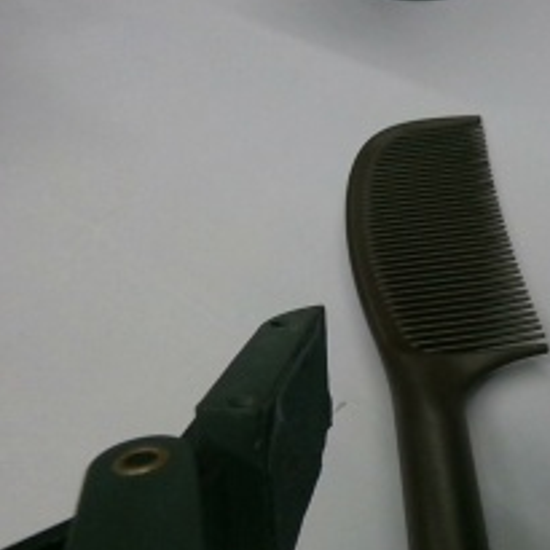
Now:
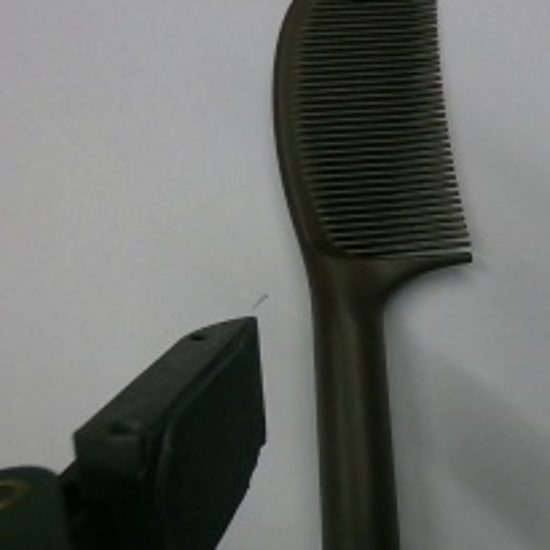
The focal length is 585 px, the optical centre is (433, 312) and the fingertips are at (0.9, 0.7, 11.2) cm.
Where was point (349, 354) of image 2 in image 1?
[433, 446]
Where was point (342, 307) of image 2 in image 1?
[423, 399]
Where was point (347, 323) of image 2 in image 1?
[429, 414]
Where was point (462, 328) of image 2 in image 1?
[547, 418]
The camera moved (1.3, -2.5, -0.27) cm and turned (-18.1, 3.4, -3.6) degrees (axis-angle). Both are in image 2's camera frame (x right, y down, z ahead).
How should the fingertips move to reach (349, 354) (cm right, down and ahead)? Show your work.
In image 1: (433, 446)
Lens distortion: small
Corrected for the turn = (433, 446) rotated by (18.1, -3.4, 3.6) degrees = (396, 258)
Shift in y = 258 - 354 = -96 px
Pixels from centre = 258 - 312 = -54 px
Depth = (focal length * move down - pixels from centre * move ahead) / shift = (585 * (-2.5) - (-54) * (-0.27)) / (-96) = (-1462.5 - 14.58) / (-96) = -1477.08 / (-96) = 15.4 cm
Right of the camera = (x - centre x) * depth / focal length = (349 - 433) * 15.4 / 585 = -2.2 cm
Down from the camera = (y - centre y) * depth / focal length = (354 - 312) * 15.4 / 585 = 1.1 cm
Offset = (right, down, depth) - fingertips = (-2.2, 1.1, 15.4) - (0.9, 0.7, 11.2) = (-3.1, 0.4, 4.2) cm
If I closed now, would that point be between the fingertips? no
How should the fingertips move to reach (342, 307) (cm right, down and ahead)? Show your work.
In image 1: (423, 399)
Lens distortion: small
Corrected for the turn = (423, 399) rotated by (18.1, -3.4, 3.6) degrees = (388, 211)
Shift in y = 211 - 307 = -96 px
Pixels from centre = 211 - 312 = -101 px
Depth = (focal length * move down - pixels from centre * move ahead) / shift = (585 * (-2.5) - (-101) * (-0.27)) / (-96) = (-1462.5 - 27.27) / (-96) = -1489.77 / (-96) = 15.5 cm
Right of the camera = (x - centre x) * depth / focal length = (342 - 433) * 15.5 / 585 = -2.4 cm
Down from the camera = (y - centre y) * depth / focal length = (307 - 312) * 15.5 / 585 = -0.1 cm
Offset = (right, down, depth) - fingertips = (-2.4, -0.1, 15.5) - (0.9, 0.7, 11.2) = (-3.3, -0.8, 4.3) cm
If I closed now, would that point be between the fingertips? no
